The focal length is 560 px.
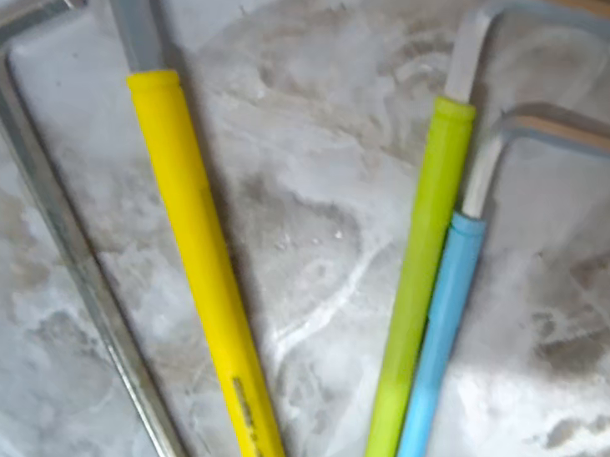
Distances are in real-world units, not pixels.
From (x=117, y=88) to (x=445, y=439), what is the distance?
0.333 ft

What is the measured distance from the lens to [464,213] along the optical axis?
0.11m

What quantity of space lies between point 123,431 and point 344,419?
6.0cm

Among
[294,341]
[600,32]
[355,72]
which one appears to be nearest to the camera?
[600,32]

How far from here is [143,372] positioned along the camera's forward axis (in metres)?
0.15

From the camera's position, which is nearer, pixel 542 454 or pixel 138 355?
pixel 542 454

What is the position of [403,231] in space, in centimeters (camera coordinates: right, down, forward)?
(2.1, 0.1, 12.0)

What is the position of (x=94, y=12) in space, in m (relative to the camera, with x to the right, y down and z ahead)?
(-0.039, -0.040, 0.135)

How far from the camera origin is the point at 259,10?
120 mm

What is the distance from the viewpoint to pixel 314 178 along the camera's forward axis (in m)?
0.12

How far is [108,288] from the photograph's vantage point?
15.2 centimetres

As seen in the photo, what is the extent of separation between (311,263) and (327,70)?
0.127 ft

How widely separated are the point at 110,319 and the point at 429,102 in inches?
3.55

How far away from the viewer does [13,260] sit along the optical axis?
16.0 centimetres

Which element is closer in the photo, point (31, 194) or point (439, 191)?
point (439, 191)

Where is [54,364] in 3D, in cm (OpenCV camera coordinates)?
(-5.9, 3.3, 16.5)

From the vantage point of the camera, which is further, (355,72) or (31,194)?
(31,194)

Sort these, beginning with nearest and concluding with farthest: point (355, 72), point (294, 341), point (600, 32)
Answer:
point (600, 32) < point (355, 72) < point (294, 341)

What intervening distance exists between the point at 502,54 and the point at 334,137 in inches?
1.48

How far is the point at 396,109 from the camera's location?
0.11 meters

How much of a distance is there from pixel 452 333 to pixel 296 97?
5.6 cm

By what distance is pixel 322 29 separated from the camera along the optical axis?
116 millimetres

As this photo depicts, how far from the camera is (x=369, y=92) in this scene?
115 mm
